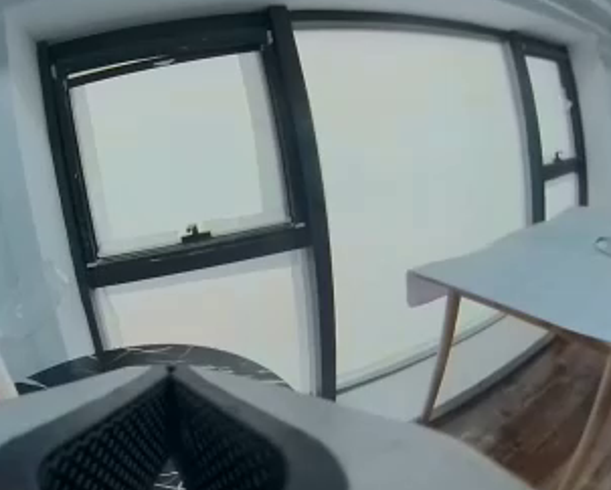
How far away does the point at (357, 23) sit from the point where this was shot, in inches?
Its depth is about 48.0 in.
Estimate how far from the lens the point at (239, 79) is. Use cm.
About 106.4 cm.
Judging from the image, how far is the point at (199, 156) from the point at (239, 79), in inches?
It comes to 13.5 in.
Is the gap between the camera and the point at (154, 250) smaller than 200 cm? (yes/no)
yes
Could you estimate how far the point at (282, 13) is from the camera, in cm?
101.2 cm or so.
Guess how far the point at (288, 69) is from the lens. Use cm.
105.5 cm.
